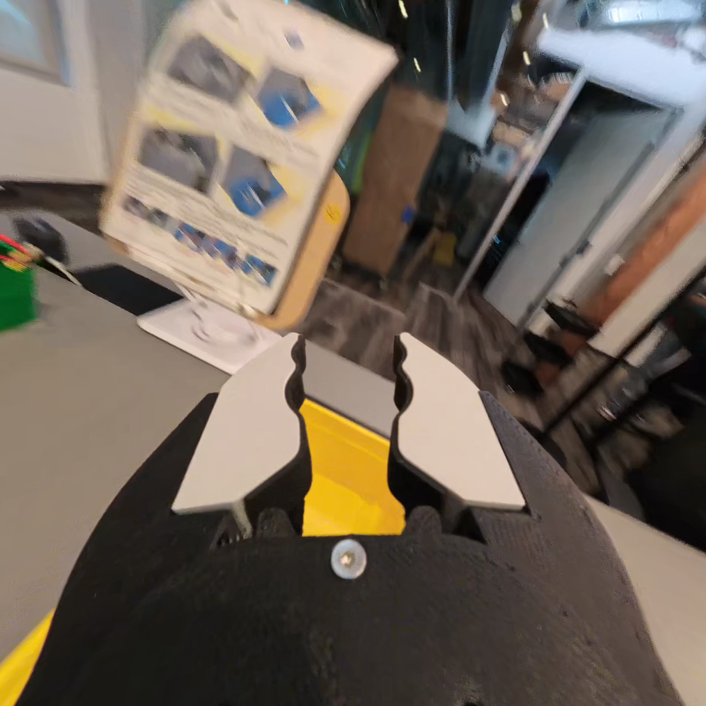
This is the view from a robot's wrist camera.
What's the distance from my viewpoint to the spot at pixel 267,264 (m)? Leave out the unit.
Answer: 0.42
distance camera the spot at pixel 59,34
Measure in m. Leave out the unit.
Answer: 2.24
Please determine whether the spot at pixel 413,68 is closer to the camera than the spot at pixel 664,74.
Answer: no
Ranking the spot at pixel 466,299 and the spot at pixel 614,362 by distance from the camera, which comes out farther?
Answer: spot at pixel 466,299
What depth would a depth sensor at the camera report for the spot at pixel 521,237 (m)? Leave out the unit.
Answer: 4.18
